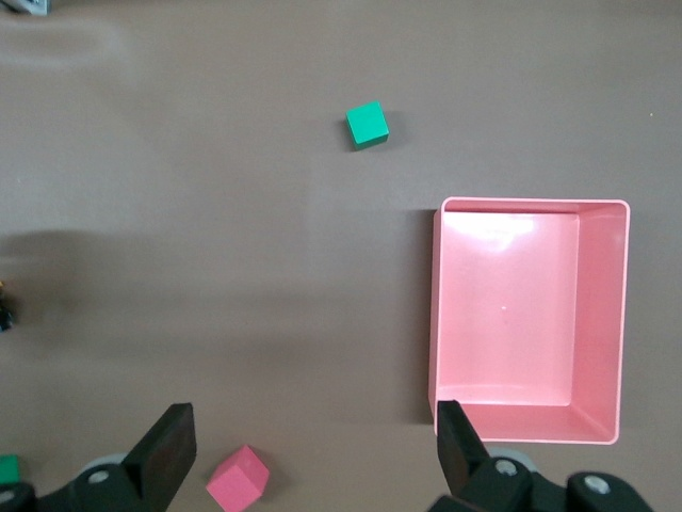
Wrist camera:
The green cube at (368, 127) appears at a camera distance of 57.7 cm.
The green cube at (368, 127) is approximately 5.0 cm in width.
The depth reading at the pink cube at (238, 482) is 59.8 cm.
